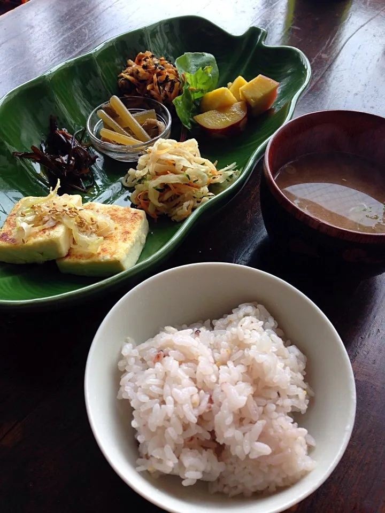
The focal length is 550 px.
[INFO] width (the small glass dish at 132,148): 6.4 cm
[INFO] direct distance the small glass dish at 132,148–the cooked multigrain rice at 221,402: 22.3 cm
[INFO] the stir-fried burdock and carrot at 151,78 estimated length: 5.1 cm
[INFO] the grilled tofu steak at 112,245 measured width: 5.9 cm
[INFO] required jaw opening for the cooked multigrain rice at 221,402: 8.5 cm
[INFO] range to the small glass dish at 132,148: 41.1 cm
